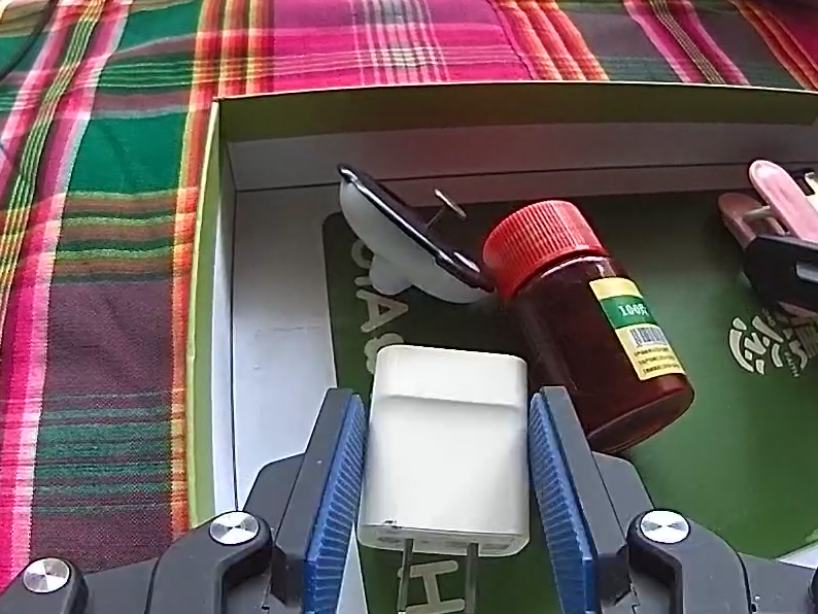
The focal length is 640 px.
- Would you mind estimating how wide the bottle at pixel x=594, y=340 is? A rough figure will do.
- 0.03 metres
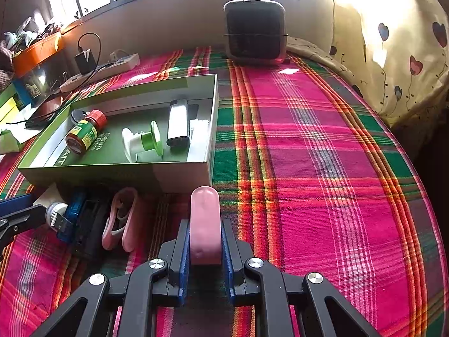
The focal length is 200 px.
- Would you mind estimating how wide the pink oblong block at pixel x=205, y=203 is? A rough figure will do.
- 0.02 metres
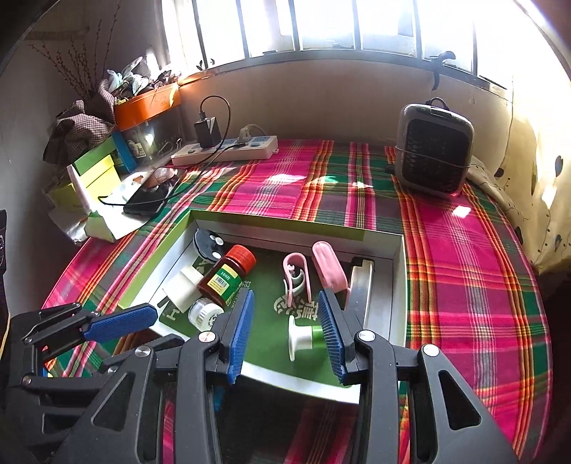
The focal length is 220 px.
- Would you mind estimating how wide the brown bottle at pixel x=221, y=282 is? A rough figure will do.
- 0.03 metres
